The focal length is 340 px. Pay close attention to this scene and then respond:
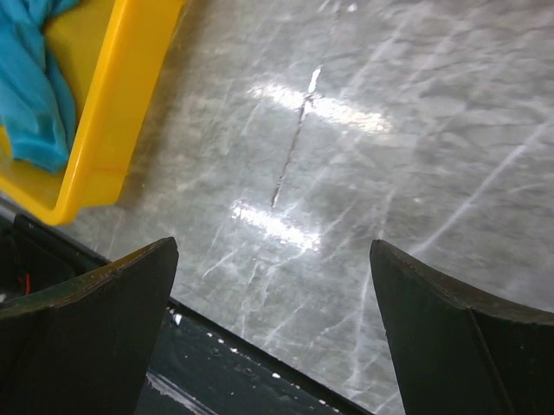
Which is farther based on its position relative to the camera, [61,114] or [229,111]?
[61,114]

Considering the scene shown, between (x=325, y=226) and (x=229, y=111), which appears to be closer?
(x=325, y=226)

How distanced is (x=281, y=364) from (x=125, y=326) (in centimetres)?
18.0

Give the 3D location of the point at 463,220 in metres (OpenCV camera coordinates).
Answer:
(0.110, 0.009, 0.207)

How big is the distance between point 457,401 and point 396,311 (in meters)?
0.04

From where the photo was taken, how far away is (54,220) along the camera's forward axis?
0.25 meters

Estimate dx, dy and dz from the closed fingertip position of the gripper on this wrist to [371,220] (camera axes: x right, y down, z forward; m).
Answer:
(0.064, -0.008, 0.078)

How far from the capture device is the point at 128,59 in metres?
0.25

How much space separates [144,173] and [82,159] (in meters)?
0.06

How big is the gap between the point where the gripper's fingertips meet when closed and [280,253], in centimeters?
10.5

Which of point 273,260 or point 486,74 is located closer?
point 486,74

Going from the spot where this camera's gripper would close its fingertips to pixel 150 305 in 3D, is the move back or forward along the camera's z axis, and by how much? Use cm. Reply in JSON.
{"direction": "back", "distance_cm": 2.7}

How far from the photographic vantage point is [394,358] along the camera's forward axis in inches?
4.70

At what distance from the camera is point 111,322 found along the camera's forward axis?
95 millimetres

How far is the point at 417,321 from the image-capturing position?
98mm

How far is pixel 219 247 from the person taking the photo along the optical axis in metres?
0.27

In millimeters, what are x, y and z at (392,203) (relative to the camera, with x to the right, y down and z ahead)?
(71, -1, 222)

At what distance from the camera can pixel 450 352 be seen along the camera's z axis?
0.257 ft

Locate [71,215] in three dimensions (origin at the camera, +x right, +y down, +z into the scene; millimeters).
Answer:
(-162, 8, 257)

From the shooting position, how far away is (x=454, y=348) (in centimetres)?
7.7

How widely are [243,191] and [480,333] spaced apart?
0.695 feet

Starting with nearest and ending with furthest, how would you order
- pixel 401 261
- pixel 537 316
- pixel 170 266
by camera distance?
pixel 537 316 → pixel 401 261 → pixel 170 266

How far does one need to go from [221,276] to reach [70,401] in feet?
0.64

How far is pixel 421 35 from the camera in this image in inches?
8.36

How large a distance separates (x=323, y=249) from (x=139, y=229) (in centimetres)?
17.0

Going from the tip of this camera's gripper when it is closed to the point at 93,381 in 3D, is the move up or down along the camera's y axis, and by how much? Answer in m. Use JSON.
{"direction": "down", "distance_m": 0.027}

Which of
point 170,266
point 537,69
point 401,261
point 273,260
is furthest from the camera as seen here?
point 273,260
